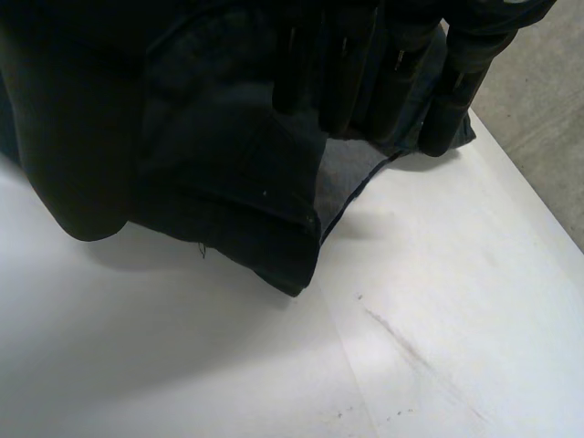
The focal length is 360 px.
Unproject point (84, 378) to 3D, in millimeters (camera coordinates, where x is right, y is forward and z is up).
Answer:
(-61, 106, -48)

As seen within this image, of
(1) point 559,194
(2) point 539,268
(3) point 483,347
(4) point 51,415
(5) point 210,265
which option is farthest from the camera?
(1) point 559,194

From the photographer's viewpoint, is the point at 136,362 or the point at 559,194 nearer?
the point at 136,362

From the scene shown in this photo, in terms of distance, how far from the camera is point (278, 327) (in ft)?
0.48

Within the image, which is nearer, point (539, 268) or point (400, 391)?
point (400, 391)

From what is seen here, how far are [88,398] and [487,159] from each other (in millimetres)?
516

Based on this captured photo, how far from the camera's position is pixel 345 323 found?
162 mm

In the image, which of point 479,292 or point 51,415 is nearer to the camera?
point 51,415

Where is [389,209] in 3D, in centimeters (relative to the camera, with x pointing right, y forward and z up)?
(6.6, 23.7, 0.4)

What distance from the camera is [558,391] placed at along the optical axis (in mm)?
226

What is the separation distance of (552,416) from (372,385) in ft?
0.45

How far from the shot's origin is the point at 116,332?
0.383ft

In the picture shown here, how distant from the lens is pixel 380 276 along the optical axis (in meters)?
0.19

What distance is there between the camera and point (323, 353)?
148 millimetres

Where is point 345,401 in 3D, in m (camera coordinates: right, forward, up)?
(0.022, 0.141, -0.074)

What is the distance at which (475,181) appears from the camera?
1.232ft

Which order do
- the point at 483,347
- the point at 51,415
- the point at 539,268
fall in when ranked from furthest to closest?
the point at 539,268 → the point at 483,347 → the point at 51,415

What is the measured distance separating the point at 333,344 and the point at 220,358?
0.05 metres

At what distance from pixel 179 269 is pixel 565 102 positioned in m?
0.65

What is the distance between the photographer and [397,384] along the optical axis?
6.24 inches

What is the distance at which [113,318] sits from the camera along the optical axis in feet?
0.39

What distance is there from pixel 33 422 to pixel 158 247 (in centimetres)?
6.5

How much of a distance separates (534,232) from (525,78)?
32.7cm
